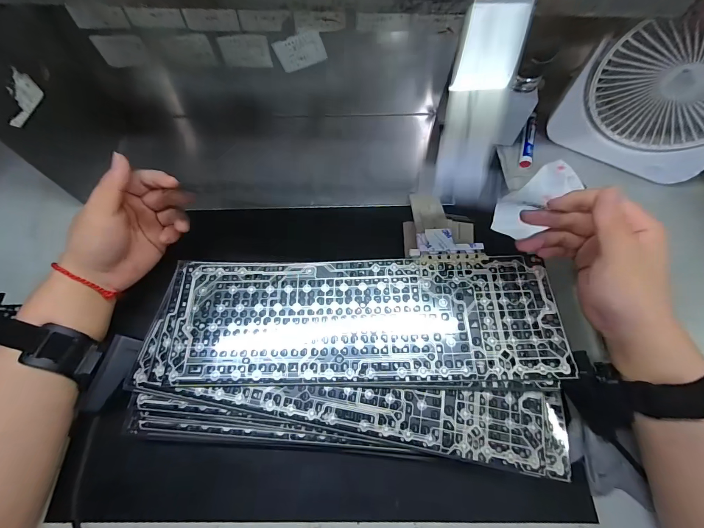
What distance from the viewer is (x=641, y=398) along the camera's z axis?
0.26 meters

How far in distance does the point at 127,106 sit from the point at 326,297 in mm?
431

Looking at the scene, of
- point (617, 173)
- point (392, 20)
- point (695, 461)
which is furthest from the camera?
point (617, 173)

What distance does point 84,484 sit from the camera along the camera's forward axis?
0.898 ft

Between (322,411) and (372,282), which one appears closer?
(322,411)

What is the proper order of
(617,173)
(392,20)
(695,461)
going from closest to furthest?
(695,461), (392,20), (617,173)

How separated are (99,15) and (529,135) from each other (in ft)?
1.86

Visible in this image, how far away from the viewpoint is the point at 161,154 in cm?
54.5

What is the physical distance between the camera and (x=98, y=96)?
0.42 meters

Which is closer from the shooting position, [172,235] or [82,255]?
[82,255]

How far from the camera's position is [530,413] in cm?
28.0

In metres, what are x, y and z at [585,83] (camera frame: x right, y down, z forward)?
(0.292, -0.226, 0.395)

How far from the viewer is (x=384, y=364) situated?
0.29 metres

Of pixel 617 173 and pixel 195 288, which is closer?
pixel 195 288

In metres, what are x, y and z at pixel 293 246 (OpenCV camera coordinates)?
(-0.110, -0.034, 0.604)

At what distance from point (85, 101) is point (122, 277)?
262mm

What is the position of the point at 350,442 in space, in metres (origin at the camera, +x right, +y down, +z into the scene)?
(-0.001, 0.156, 0.282)

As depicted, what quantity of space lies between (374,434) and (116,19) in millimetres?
532

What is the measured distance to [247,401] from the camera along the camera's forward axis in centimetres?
28.8

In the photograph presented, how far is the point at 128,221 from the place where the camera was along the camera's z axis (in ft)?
1.03

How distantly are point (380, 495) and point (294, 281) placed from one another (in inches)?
8.33

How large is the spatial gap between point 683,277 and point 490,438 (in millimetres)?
373

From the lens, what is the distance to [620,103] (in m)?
0.39
